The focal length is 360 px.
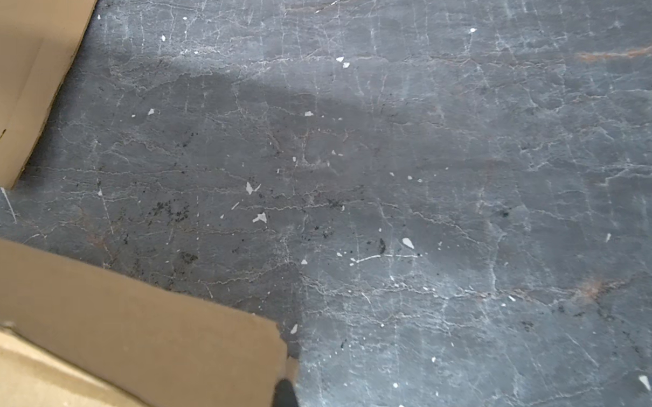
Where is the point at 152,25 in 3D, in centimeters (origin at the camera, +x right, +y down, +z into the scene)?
(-16.2, -15.6, 31.2)

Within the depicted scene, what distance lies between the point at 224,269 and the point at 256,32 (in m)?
0.196

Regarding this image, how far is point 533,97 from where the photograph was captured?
0.307m

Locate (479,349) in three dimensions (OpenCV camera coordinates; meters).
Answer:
(0.100, 0.092, 0.268)

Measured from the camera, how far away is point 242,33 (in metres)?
0.313

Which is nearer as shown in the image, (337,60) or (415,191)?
(415,191)

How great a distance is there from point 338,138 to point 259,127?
0.065 metres

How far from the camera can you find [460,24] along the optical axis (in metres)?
0.319

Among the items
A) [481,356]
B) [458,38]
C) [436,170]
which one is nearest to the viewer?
[481,356]

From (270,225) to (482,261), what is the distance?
0.155 m

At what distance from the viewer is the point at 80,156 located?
0.931 feet

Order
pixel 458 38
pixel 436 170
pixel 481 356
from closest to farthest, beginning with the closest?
pixel 481 356 < pixel 436 170 < pixel 458 38

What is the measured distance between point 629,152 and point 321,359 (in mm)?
264

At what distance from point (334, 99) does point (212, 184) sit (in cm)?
12.0

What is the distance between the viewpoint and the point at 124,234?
272mm

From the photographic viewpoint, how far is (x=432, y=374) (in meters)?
0.263

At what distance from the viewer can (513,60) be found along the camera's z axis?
1.030 ft

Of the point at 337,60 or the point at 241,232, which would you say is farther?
the point at 337,60

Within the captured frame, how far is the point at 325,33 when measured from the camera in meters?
0.315

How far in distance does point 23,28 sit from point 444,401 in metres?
0.468

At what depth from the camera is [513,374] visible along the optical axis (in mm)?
266

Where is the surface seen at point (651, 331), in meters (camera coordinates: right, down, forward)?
(0.207, 0.077, 0.275)

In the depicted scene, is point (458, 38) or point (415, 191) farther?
point (458, 38)
